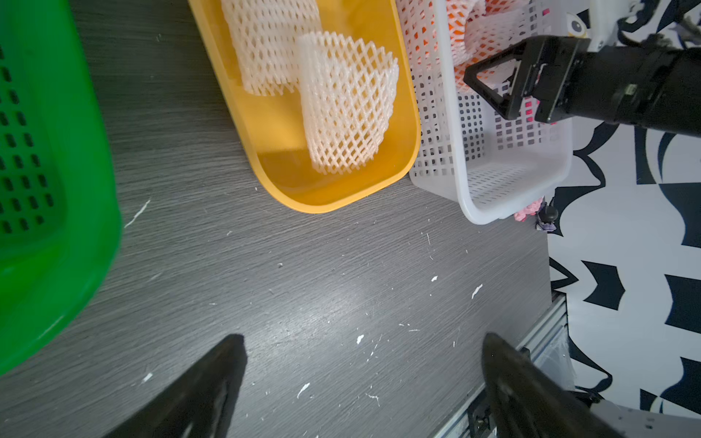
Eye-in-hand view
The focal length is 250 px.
Q1. How far does the TCP still need to travel forward to reach the level of the green basket at (76, 224)?
A1. 22 millimeters

Q2. To point the jaws dead-on at the yellow tub at (266, 117), how much should they move horizontally and vertically in the gripper's frame?
A2. left 81 millimeters / up 59 millimeters

Q3. Does the white basket at (512, 160) lie on the left-hand or right-hand side of the gripper?
A3. right

Q4. To get the tool pointing straight at the green basket at (76, 224), which way do I go and by how much?
A4. left 111 millimeters / up 40 millimeters

Q5. if the hand moves 100 millimeters straight ahead, does it still fall short of the white basket at (512, 160)
True or false?
A5. true

Q6. fingertips to the yellow tub at (266, 117), forward component along the gripper's pointing direction only?
A6. 171 millimeters

